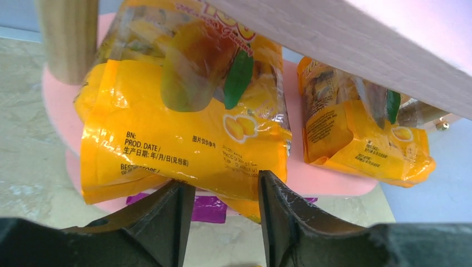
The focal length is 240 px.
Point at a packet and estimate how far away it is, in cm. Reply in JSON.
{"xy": [356, 147], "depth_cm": 21.3}
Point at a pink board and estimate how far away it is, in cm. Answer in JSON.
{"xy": [315, 182], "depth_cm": 25.5}
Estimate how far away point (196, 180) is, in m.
0.129
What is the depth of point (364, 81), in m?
0.253
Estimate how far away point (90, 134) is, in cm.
10.6
